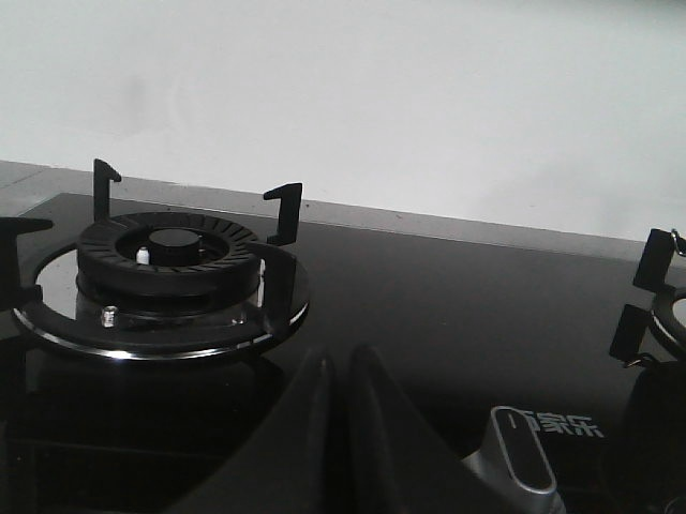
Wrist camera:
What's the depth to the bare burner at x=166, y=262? Maybe 31.4 centimetres.
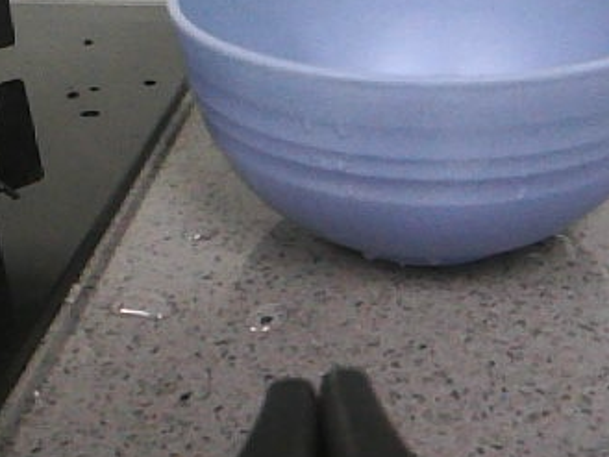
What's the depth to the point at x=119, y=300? Maybe 25.7 centimetres.
